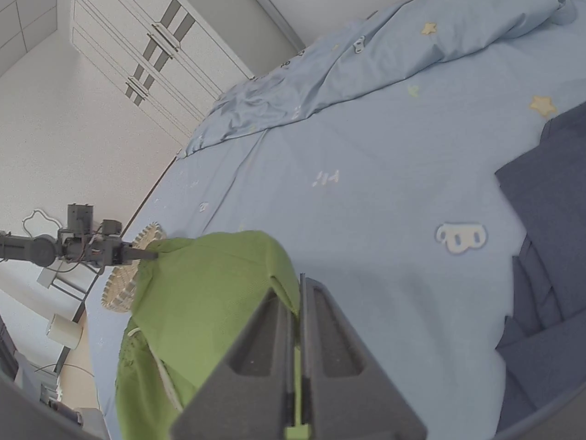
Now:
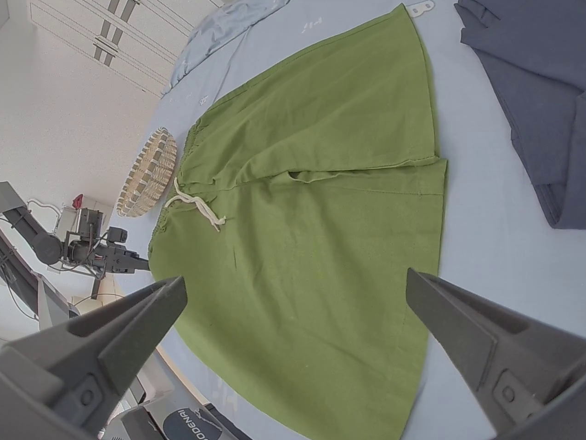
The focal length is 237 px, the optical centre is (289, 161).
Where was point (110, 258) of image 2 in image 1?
moved
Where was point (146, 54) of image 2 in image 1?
[174, 105]
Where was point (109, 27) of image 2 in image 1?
[142, 71]
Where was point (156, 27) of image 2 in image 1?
[186, 83]
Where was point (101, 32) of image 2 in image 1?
[134, 74]
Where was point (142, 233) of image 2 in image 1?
[120, 328]
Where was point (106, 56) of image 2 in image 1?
[136, 96]
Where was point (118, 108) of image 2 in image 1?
[141, 146]
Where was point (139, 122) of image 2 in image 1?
[158, 163]
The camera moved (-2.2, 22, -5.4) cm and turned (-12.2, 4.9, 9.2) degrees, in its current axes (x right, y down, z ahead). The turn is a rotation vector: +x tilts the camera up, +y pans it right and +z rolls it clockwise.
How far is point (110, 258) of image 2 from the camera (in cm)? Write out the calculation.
In image 1: it moved, so can't triangulate
Estimated depth ≈ 38.1 cm
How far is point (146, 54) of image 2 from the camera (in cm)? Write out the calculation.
In image 1: (174, 105)
Lens distortion: too large to triangulate
Estimated depth ≈ 172.4 cm
